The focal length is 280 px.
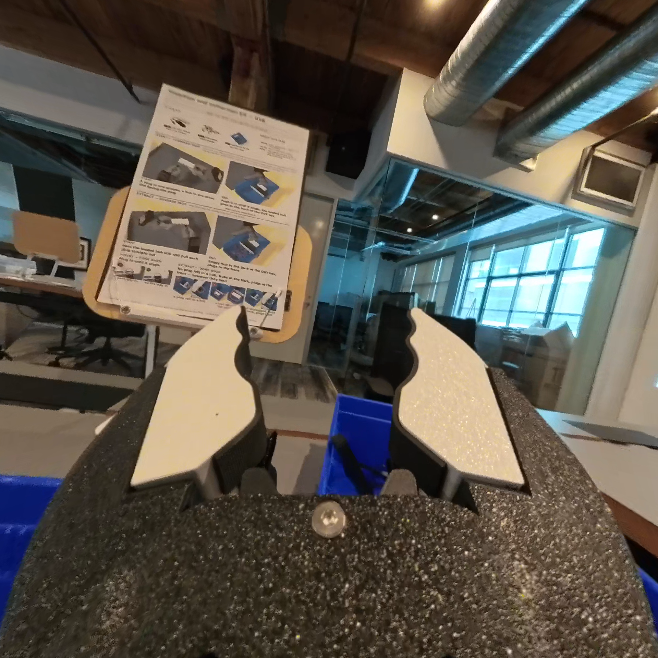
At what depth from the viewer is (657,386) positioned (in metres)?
2.849

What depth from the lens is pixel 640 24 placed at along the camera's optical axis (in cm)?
160.3

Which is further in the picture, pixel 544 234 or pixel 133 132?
pixel 544 234

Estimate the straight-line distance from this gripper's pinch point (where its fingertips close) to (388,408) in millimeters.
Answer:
309

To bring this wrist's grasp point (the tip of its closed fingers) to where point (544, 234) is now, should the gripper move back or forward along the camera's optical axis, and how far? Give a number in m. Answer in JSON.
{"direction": "forward", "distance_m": 3.910}

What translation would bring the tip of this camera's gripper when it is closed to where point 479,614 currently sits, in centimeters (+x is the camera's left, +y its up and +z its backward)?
(-2.1, -5.0, 10.4)

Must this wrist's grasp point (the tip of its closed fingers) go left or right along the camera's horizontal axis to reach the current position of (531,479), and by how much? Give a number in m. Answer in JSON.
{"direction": "right", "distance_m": 0.043}

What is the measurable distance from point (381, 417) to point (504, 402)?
0.357 meters

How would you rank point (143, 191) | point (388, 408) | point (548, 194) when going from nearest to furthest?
point (388, 408)
point (143, 191)
point (548, 194)

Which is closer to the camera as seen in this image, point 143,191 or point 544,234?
point 143,191

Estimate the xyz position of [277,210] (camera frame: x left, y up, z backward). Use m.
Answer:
(0.097, 0.224, -0.522)

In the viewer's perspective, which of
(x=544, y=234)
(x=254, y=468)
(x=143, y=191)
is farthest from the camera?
(x=544, y=234)

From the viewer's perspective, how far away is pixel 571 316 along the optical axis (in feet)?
11.712

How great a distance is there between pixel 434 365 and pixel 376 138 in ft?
12.079

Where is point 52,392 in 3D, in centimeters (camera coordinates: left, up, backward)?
(46.1, -10.7, -46.1)

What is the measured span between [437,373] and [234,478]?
2.52 inches

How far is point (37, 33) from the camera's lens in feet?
9.970

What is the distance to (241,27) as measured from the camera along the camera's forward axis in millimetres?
2110

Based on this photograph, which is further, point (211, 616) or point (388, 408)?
point (388, 408)

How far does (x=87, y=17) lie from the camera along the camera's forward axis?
2.918 meters

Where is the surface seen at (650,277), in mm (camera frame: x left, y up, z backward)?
(-3468, 560, -2976)

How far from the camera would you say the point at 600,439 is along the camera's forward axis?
58.8cm

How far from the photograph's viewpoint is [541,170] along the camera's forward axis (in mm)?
2792

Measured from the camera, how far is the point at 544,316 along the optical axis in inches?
153.22

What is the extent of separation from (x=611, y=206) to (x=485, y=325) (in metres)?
1.962

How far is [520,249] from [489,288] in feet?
2.466

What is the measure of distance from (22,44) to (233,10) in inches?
117.77
